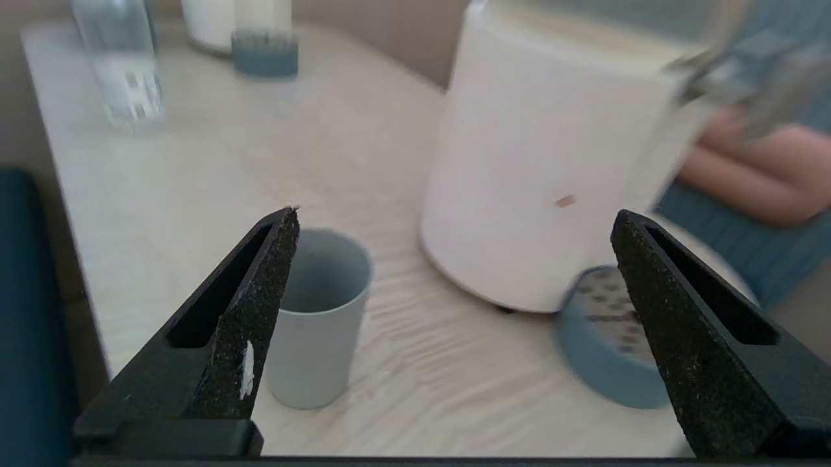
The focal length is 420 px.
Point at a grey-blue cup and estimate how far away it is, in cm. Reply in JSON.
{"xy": [330, 274], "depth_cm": 29.5}
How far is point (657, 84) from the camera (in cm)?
27.9
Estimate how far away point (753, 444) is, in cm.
6.8
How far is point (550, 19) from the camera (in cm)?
28.7
